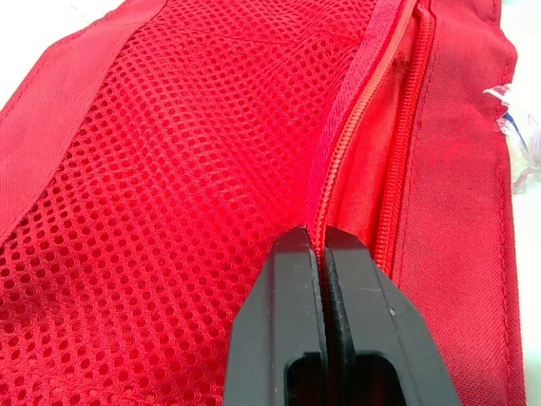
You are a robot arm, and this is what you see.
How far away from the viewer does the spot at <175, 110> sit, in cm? Around 13.0 centimeters
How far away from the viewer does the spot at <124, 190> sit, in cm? Around 11.6 centimeters
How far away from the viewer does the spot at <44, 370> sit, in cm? Around 9.2 centimeters
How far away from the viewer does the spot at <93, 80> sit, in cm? Around 14.3 centimeters
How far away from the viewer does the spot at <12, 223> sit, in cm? Around 11.2 centimeters
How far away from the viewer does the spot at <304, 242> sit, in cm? Around 8.1 centimeters
